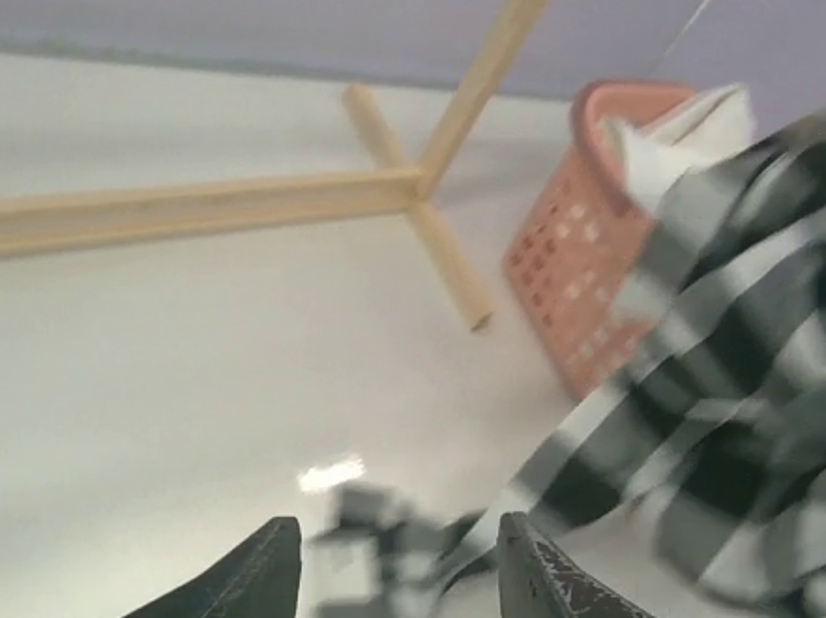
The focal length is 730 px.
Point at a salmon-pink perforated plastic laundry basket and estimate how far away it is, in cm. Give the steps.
Pixel: (575, 248)
Endpoints: (560, 374), (617, 83)
Size in pixels = √((617 - 560)² + (374 - 83)²) = 297 px
Physical size ≈ 23.7 cm
Distance from the camera = focal length · physical size / size in pixels = 730 · 23.7 / 297 = 58.3 cm
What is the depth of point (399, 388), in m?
0.561
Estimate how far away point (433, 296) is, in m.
0.623
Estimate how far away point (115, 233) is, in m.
0.508
